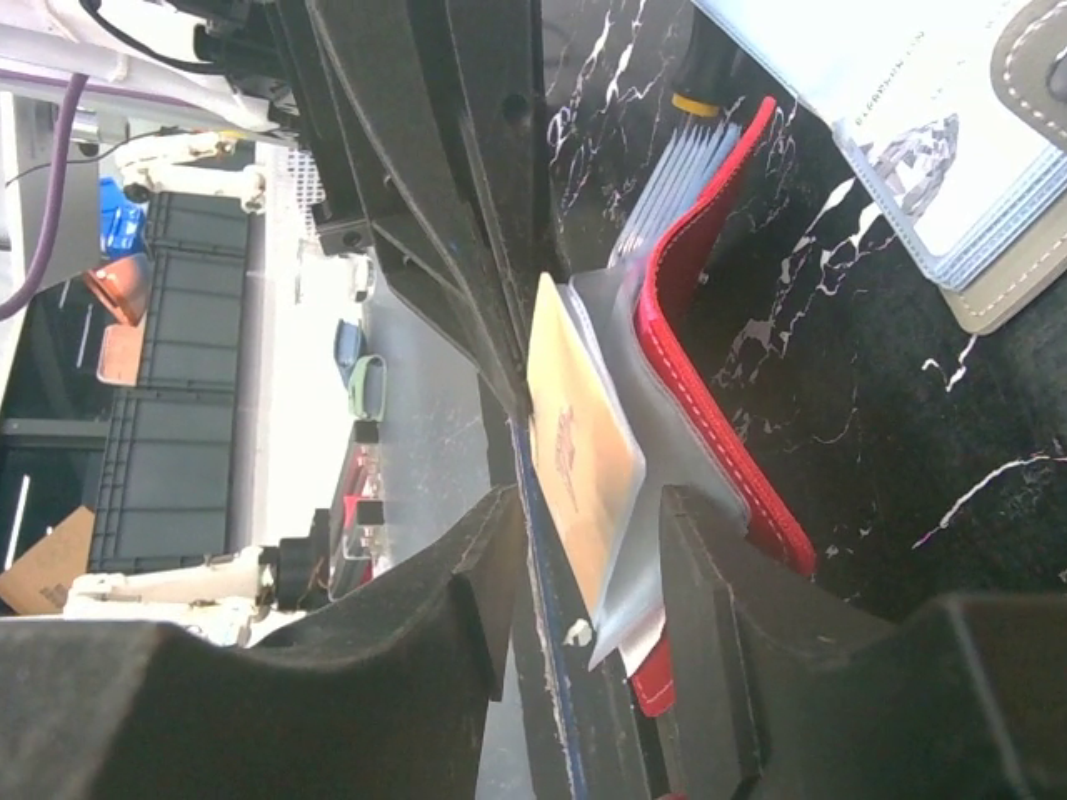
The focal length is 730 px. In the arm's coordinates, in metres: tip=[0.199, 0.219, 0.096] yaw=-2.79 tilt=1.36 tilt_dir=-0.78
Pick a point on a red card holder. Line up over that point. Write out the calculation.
Red card holder: pixel (687, 242)
Going straight down, the gripper lands at: (606, 494)
Error right in the picture ≈ -0.003 m
Error up in the picture ≈ 0.065 m
Picture right, in the arm's axes = (cos(yaw), sin(yaw)) = (cos(-2.79), sin(-2.79)) = (-0.939, -0.344)
Picture up, in the arm's axes = (-sin(yaw), cos(yaw)) = (0.344, -0.939)
Move = error right × picture right + error up × picture up = -0.003 × (-0.939, -0.344) + 0.065 × (0.344, -0.939) = (0.025, -0.060) m
Target = tip + move = (0.199, 0.219) + (0.025, -0.060) = (0.224, 0.159) m
Length of the move = √(0.025² + (-0.060)²) = 0.065 m
Lined up to begin with (within 0.02 m)? 0.065 ≥ 0.02, so no
